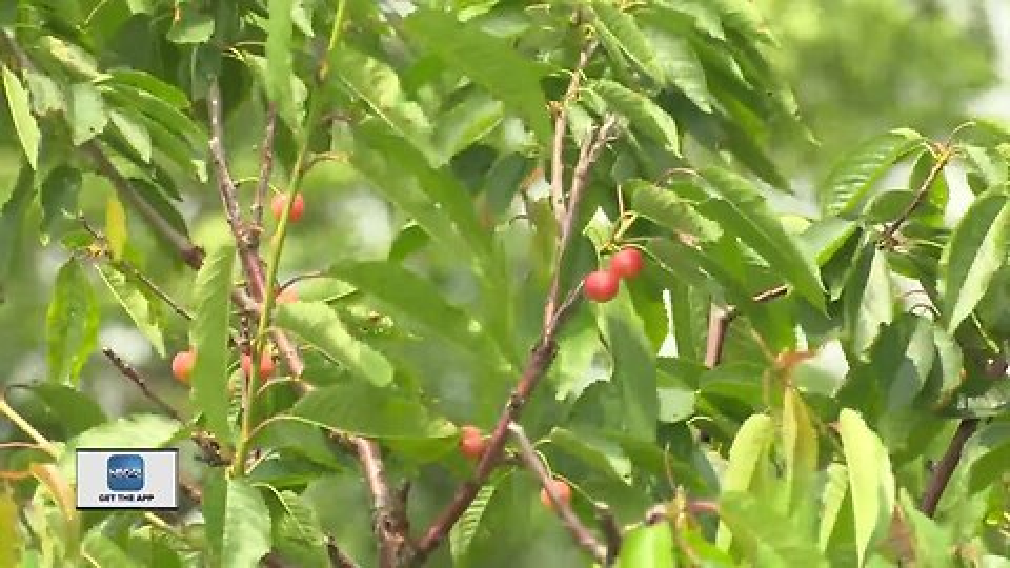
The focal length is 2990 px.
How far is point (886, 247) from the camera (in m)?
1.918
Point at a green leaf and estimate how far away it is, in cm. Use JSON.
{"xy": [213, 339], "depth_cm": 160.5}
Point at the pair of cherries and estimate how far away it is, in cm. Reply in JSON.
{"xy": [613, 276], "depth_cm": 176.1}
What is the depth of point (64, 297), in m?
1.972
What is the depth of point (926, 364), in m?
1.861
